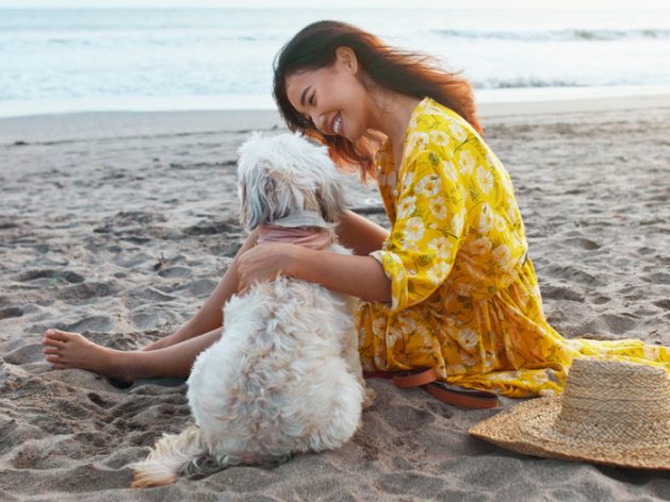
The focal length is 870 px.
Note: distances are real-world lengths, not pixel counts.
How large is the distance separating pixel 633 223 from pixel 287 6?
5854cm

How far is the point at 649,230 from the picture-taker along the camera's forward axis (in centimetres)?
565

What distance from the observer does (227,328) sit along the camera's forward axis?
257cm

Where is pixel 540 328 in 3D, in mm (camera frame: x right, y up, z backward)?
(758, -285, -3191)

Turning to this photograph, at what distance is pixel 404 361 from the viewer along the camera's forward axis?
317 cm

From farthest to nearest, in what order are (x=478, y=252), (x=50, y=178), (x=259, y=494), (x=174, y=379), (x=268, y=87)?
1. (x=268, y=87)
2. (x=50, y=178)
3. (x=174, y=379)
4. (x=478, y=252)
5. (x=259, y=494)

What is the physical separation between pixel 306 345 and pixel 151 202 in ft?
17.6

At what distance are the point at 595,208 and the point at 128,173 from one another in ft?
16.3

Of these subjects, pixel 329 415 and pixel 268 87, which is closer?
pixel 329 415

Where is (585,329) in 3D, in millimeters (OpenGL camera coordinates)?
(1124, -351, -3882)

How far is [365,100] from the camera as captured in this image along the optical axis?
3032 mm

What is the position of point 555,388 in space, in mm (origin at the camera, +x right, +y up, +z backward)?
(797, -498, -3126)

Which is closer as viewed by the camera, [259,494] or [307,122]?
[259,494]

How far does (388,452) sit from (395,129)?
112 cm

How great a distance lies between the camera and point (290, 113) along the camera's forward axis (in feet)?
10.9

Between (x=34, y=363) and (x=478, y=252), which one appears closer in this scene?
(x=478, y=252)

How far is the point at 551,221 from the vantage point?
20.1 feet

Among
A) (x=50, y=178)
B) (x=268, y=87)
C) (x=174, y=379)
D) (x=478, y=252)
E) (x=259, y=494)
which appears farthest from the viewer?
(x=268, y=87)

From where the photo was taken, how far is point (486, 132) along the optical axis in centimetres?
1193

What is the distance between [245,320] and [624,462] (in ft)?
3.67

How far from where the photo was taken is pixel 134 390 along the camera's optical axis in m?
3.41

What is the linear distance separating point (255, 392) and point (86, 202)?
5.73 meters

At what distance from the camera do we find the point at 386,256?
2.57m
